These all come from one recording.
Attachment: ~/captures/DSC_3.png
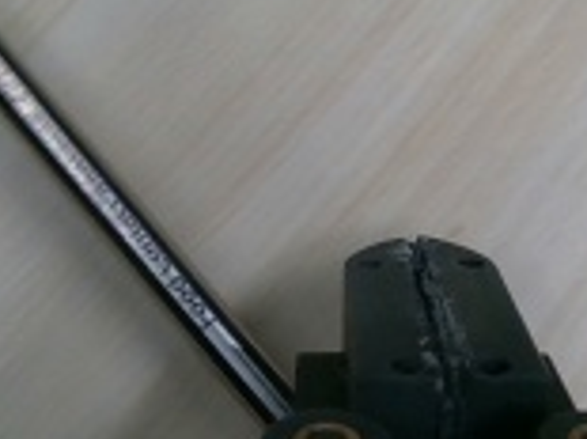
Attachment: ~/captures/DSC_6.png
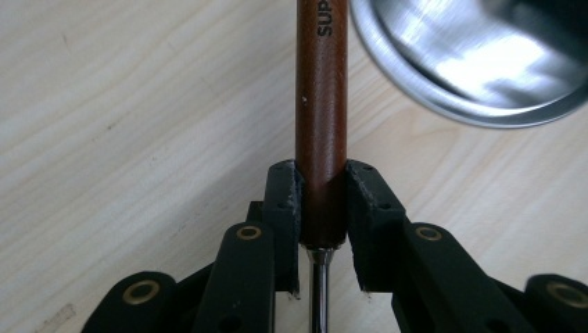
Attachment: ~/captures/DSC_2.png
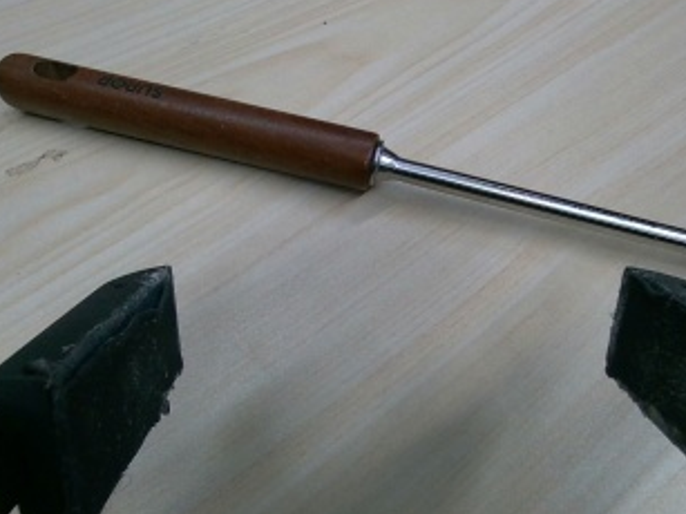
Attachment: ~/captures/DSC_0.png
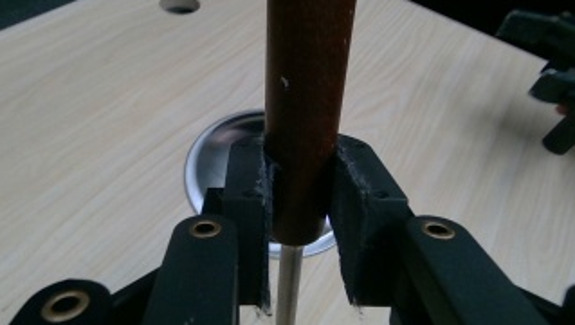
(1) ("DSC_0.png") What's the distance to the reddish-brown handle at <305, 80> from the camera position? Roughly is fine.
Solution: It's 3 inches away.
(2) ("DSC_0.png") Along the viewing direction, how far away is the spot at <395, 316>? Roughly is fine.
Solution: Roughly 3 inches from the viewpoint.
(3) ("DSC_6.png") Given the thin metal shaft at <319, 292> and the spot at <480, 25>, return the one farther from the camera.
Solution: the spot at <480, 25>
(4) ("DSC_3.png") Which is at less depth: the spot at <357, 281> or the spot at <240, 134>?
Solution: Pretty sure it's the spot at <357, 281>.
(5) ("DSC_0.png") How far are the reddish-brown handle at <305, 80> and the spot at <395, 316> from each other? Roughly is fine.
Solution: Straight line: 2 inches.
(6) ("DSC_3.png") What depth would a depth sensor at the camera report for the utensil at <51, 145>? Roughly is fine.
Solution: Approximately 5 inches.
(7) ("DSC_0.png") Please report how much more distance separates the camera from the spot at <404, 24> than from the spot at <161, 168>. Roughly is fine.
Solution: Around 8 inches deeper.
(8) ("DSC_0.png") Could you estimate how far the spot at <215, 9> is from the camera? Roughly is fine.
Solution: 19 inches, roughly.
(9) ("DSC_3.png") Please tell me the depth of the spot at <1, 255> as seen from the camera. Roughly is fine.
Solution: Roughly 5 inches from the viewpoint.
